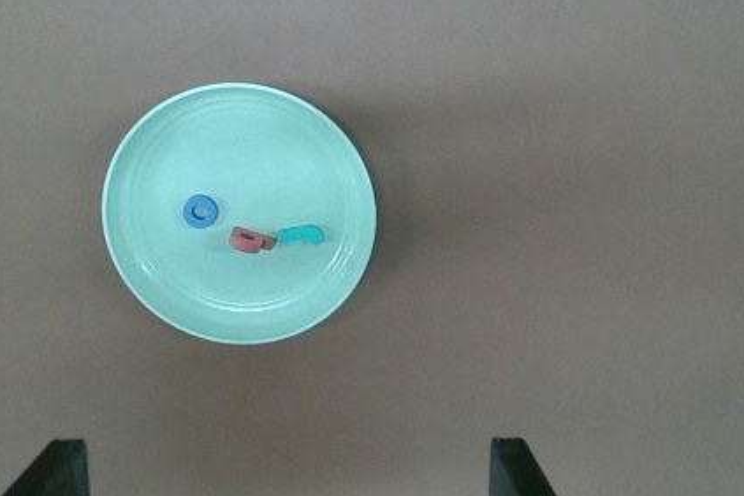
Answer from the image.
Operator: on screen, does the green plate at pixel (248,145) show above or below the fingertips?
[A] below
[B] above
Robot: B
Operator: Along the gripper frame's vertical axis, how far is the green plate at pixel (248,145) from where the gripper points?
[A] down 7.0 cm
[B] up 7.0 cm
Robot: B
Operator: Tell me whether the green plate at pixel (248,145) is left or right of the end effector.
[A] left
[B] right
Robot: A
